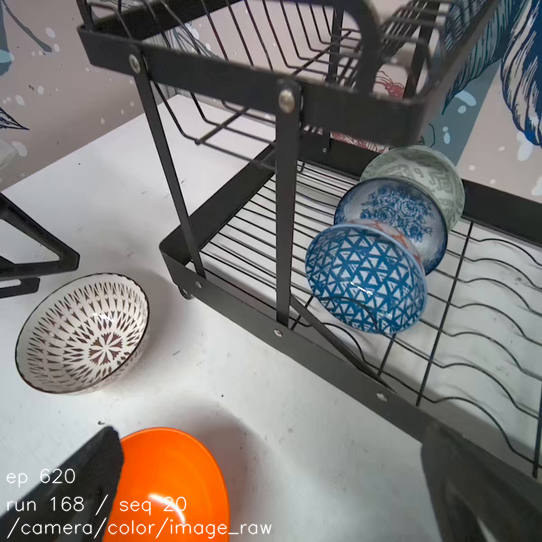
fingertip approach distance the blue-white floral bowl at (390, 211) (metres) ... 0.251
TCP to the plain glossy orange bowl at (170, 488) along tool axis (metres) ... 0.078
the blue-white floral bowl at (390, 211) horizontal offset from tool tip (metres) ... right 0.129
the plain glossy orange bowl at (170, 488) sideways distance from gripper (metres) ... left 0.078
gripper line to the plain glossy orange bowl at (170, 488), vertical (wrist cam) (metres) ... down 0.164
